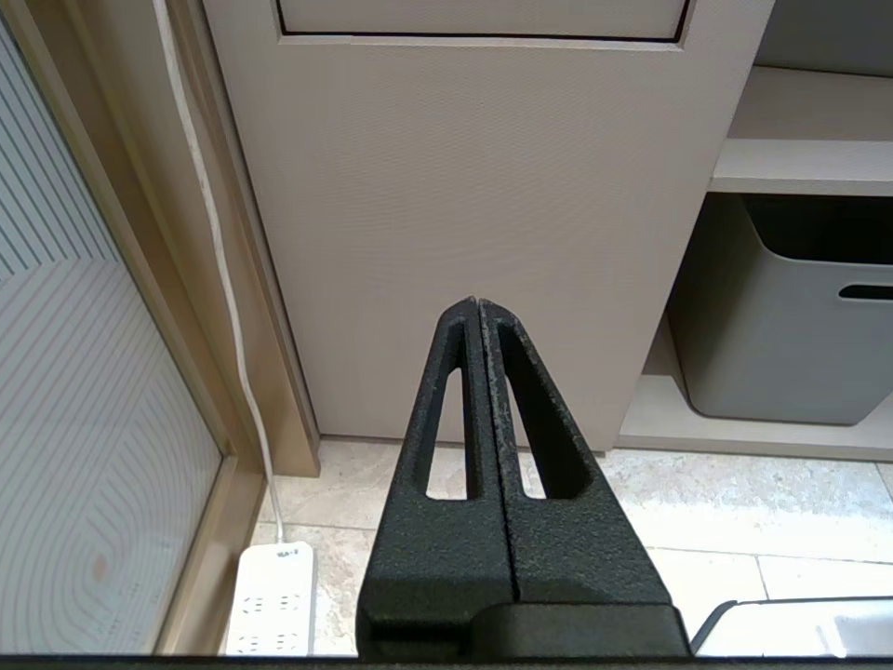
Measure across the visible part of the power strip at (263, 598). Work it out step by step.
Actual size ~ 9.3 cm
Endpoints: (235, 597), (314, 600)
Apparent size = sqrt((314 - 235)**2 + (600 - 597)**2) = 79 px
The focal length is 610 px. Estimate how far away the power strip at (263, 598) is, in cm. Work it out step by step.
Distance from the camera = focal length * actual size / apparent size = 610 * 9.3 / 79 = 71.8 cm
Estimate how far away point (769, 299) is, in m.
0.665
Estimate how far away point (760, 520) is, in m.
0.786
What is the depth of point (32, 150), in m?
0.400
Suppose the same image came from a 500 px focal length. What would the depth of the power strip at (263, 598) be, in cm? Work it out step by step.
Distance from the camera = focal length * actual size / apparent size = 500 * 9.3 / 79 = 58.9 cm
